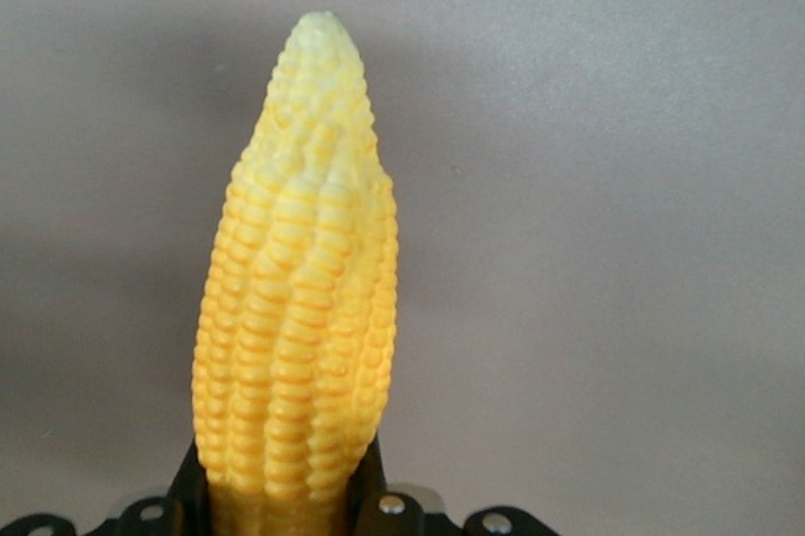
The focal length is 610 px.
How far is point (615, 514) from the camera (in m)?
0.308
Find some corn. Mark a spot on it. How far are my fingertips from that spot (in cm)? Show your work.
Where the fingertips would meet: at (287, 453), depth ≈ 16.4 cm
Corn: at (297, 321), depth ≈ 12.6 cm
Forward = object depth − fingertip depth = 12.6 − 16.4 = -3.8 cm
Right of the fingertips ≈ 0.5 cm
Down from the fingertips ≈ -4.2 cm
Straight-line distance = √(forward² + right² + down²) = √((-3.8)² + 0.5² + (-4.2)²) = 5.7 cm
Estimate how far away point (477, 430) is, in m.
0.306
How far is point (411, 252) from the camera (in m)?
0.284
